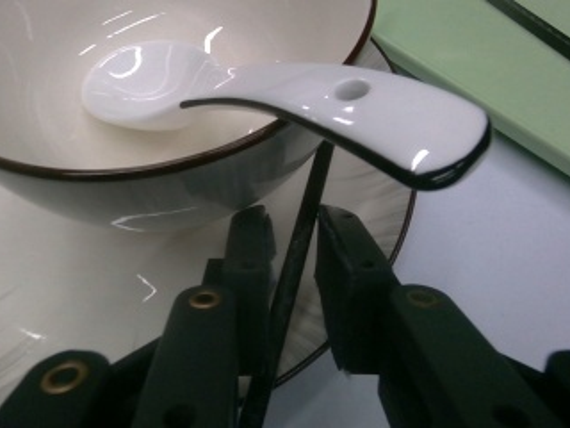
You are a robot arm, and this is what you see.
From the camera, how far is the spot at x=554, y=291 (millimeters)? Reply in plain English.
The z-distance from the camera to the spot at x=554, y=291 is 139 mm.
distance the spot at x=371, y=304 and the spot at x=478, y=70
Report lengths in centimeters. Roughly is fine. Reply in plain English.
The estimated distance from the spot at x=478, y=70 to the spot at x=371, y=304 is 15 cm.
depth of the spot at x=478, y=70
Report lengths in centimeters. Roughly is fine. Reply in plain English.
From the viewpoint of this photo, the spot at x=478, y=70 is 18 cm away.
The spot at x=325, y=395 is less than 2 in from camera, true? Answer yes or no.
no
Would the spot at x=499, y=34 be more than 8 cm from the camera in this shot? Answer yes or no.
yes
